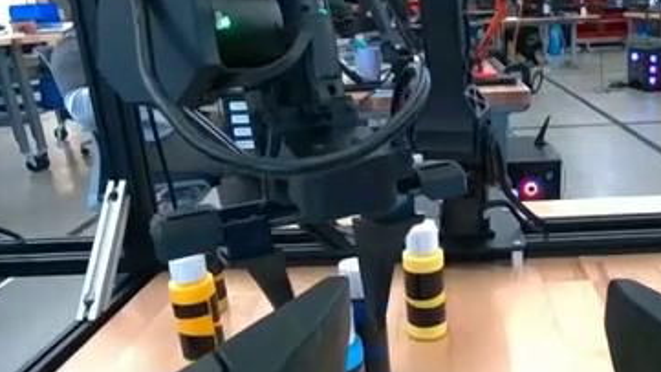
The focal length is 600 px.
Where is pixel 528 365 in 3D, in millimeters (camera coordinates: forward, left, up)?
(440, -153, -139)

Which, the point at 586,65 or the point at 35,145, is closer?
the point at 35,145

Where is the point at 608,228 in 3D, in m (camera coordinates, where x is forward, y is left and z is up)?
(0.643, -0.320, -0.048)

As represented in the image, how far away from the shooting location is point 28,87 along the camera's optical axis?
15.258 ft

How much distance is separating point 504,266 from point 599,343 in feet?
0.55

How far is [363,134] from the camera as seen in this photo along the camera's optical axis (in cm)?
32.7

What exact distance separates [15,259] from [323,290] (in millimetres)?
750

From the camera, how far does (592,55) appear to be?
17.430 ft

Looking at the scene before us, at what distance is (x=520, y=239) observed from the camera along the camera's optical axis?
24.42 inches

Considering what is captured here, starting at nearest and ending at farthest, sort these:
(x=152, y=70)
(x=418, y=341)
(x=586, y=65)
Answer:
(x=152, y=70)
(x=418, y=341)
(x=586, y=65)

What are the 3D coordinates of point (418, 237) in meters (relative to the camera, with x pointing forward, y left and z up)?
(0.475, -0.072, -0.041)

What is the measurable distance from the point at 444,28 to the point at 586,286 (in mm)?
284

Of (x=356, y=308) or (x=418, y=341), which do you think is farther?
(x=418, y=341)

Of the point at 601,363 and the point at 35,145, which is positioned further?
the point at 35,145

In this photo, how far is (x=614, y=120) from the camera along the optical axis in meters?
4.53

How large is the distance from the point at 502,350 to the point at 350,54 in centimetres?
168.1

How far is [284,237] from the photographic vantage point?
717 mm

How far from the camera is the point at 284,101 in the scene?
330 mm

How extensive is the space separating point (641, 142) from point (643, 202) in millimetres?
3656

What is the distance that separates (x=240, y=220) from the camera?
334mm

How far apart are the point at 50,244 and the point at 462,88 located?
0.53 meters

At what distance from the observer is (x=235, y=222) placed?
0.33 meters

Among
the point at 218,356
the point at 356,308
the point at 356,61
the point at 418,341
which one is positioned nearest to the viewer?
the point at 218,356
